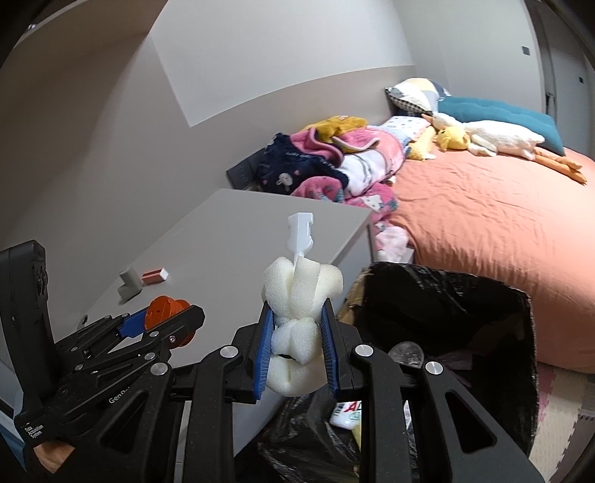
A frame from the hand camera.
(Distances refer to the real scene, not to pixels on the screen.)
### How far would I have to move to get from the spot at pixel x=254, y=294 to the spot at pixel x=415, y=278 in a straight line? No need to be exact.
11 inches.

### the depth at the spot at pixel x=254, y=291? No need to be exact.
12 inches.

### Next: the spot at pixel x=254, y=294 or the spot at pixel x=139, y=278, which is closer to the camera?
The spot at pixel x=254, y=294.

